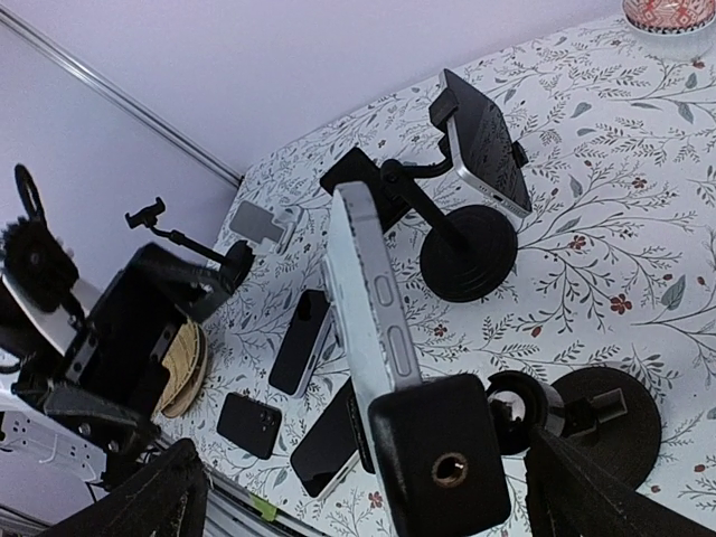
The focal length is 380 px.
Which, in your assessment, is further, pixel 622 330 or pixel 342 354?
pixel 342 354

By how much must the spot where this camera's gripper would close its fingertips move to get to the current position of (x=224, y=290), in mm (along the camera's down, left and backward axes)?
(-39, 76, -109)

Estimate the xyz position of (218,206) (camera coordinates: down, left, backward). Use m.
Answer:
(-0.167, 0.394, -1.008)

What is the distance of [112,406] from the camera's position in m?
0.149

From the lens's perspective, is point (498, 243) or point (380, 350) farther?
point (498, 243)

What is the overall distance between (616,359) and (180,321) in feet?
1.097

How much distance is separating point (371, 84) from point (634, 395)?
0.661 meters

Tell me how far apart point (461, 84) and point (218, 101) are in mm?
679

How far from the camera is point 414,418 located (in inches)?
2.83

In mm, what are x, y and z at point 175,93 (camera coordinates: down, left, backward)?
(-412, 440, -772)

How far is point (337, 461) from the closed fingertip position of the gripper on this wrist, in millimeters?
316

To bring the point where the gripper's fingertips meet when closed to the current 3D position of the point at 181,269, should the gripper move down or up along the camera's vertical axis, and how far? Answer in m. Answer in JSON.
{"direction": "up", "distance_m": 0.051}

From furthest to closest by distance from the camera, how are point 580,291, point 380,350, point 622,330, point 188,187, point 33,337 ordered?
point 188,187 → point 580,291 → point 622,330 → point 33,337 → point 380,350

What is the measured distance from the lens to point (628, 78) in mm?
343

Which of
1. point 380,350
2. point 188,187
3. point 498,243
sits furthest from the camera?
point 188,187

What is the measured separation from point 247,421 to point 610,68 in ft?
2.248

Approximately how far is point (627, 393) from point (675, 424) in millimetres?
49

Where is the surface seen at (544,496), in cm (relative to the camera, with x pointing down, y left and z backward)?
(6.1, -4.9, -8.0)

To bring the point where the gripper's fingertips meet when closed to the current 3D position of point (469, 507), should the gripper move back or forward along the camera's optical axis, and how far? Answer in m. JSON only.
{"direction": "back", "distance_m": 0.029}

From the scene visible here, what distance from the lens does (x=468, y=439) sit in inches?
2.75

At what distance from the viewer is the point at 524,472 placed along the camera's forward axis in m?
0.258

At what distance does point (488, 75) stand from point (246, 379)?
23.61 inches

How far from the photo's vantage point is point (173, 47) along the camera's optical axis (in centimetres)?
64.8

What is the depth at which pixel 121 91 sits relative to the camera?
0.774m

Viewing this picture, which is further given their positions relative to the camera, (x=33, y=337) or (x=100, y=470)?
(x=100, y=470)

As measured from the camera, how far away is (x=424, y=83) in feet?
2.034

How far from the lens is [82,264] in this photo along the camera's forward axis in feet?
2.322
